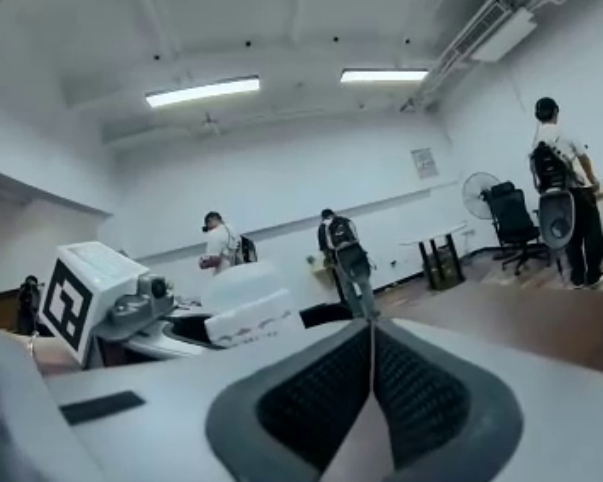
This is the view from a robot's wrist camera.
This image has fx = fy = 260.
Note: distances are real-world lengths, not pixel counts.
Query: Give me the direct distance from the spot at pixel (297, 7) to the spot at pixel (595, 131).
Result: Around 11.5 feet.
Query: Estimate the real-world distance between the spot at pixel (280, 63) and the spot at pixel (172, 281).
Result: About 10.5 feet apart.
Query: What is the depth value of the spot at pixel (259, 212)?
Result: About 12.4 feet.
